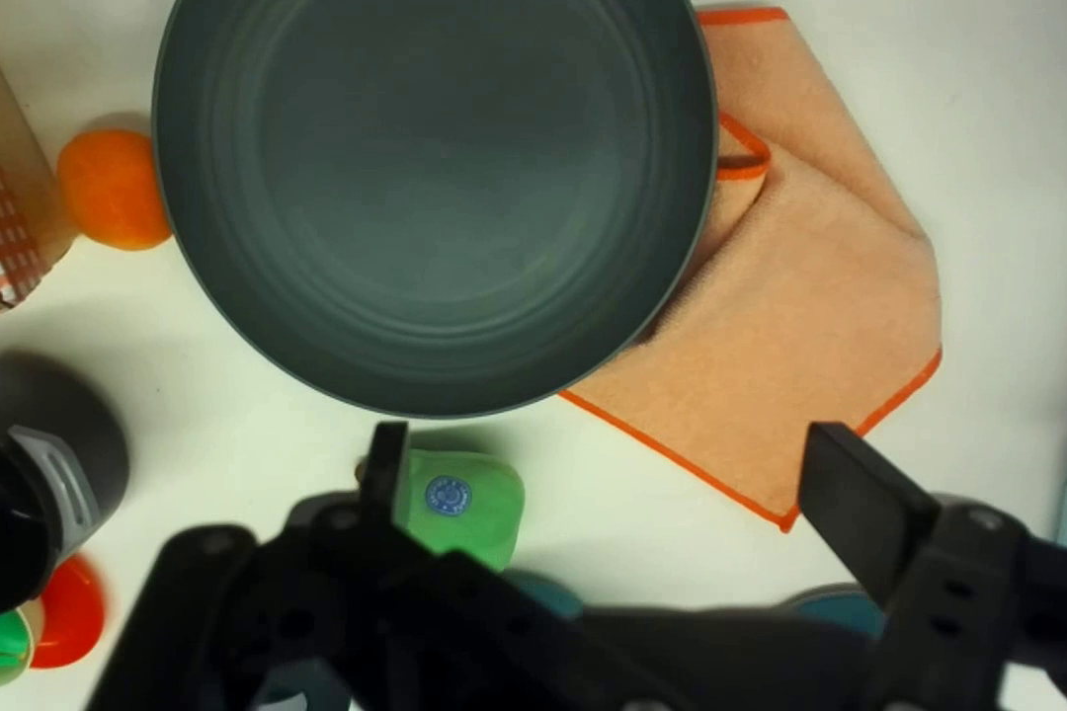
In this image, the depth of the orange toy at 107,176 is roughly thirteen inches.
